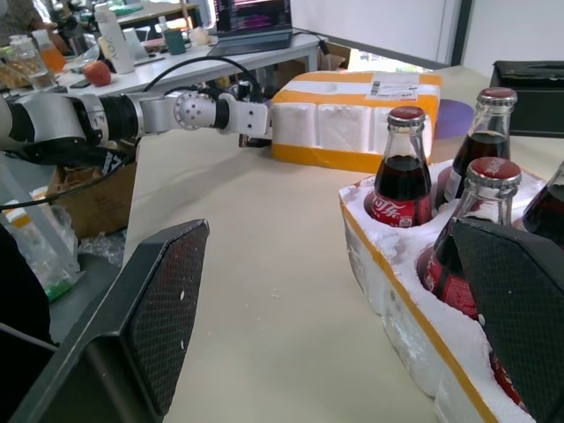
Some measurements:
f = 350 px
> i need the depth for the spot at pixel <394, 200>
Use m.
0.292m.
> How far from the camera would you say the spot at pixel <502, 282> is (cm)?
7.8cm.
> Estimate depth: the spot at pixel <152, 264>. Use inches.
2.7in.
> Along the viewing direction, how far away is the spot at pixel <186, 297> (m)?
0.081m.
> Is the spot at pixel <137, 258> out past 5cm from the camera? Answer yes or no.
Yes.
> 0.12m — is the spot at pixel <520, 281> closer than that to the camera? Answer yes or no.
Yes.
